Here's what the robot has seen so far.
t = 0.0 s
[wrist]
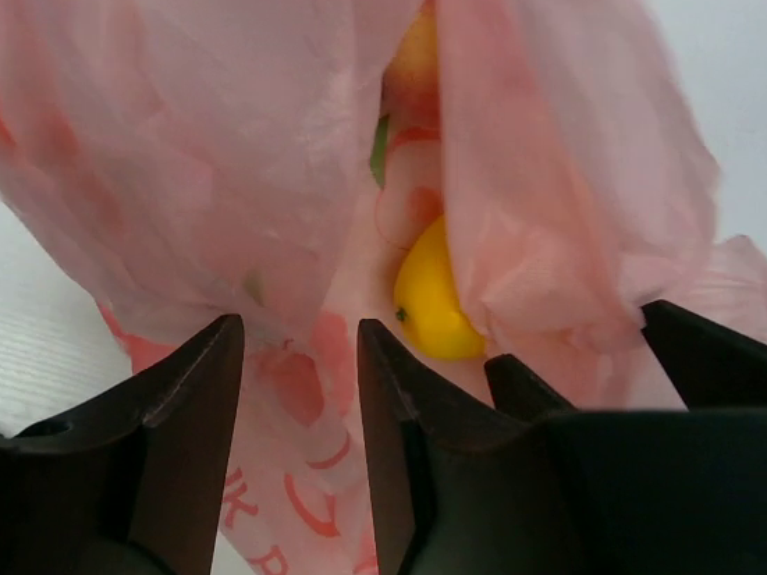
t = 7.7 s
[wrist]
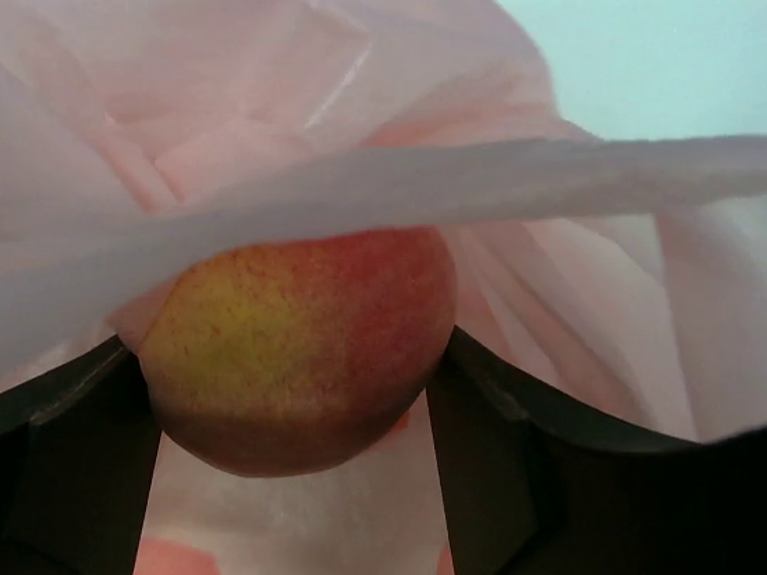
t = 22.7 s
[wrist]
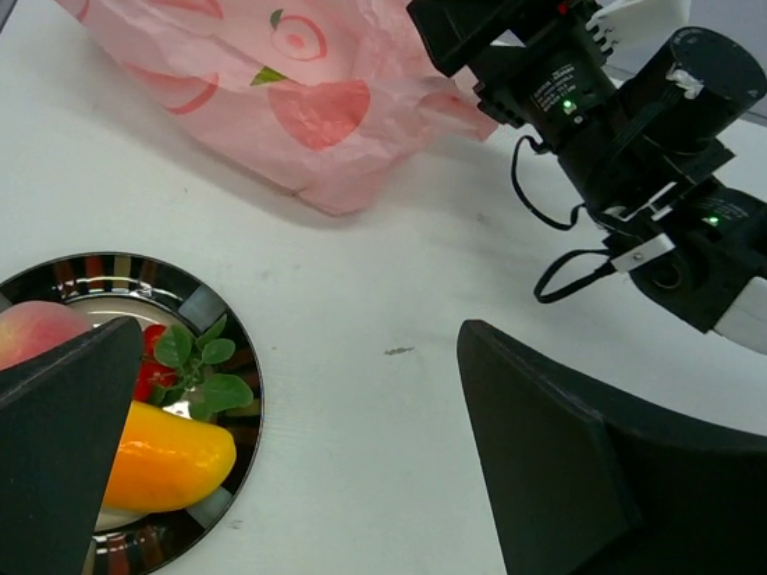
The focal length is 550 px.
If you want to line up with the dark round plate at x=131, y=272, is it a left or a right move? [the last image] left
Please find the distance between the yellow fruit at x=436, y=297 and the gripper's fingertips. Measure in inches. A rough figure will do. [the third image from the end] 3
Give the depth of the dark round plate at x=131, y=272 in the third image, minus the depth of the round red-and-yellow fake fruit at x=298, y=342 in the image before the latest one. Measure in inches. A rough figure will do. 12
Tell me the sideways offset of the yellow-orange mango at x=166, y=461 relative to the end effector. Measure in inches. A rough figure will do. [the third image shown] 3 to the left
